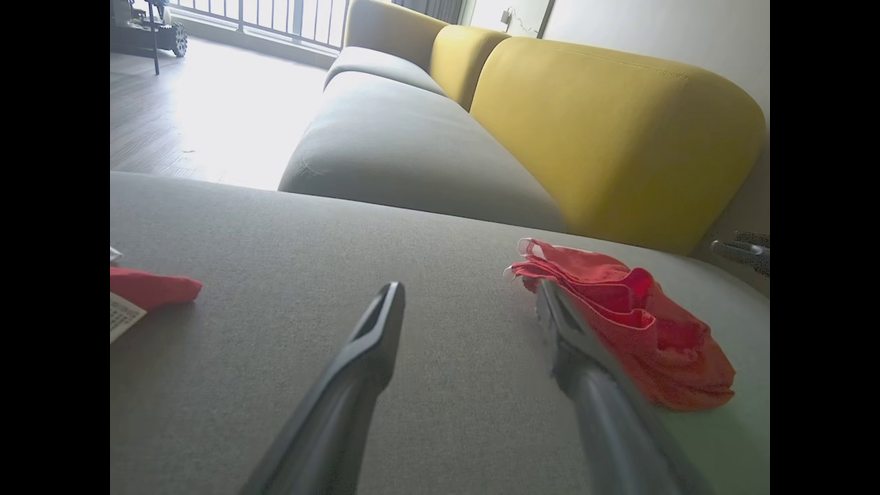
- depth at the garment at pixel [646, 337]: 23.3 cm.
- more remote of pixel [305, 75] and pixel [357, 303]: Pixel [305, 75].
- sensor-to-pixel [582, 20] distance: 138.0 cm.
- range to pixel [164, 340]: 20.7 cm.
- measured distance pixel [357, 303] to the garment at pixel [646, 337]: 22.1 cm.
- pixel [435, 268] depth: 33.2 cm.
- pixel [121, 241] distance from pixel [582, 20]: 169.0 cm.
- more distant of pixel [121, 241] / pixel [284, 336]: Pixel [121, 241].
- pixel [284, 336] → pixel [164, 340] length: 6.6 cm.
